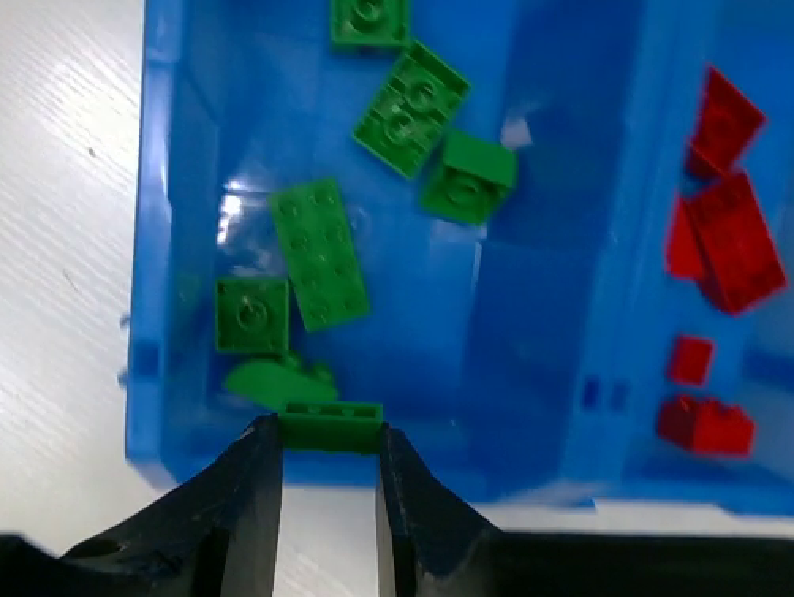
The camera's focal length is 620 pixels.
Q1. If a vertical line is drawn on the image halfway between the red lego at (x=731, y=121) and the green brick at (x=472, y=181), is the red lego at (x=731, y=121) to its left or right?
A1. right

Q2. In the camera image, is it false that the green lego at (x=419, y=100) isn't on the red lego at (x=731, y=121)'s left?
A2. yes

